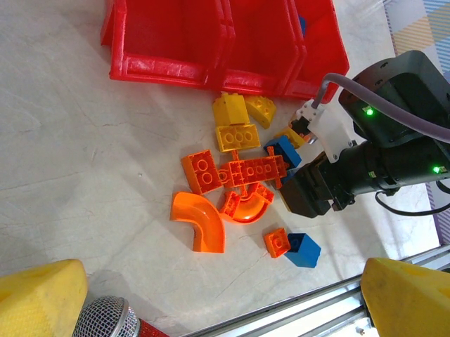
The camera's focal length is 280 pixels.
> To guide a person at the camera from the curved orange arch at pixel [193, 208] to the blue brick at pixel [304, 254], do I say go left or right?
right
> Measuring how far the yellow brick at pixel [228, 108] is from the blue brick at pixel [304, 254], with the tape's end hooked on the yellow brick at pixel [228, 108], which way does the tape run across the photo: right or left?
right
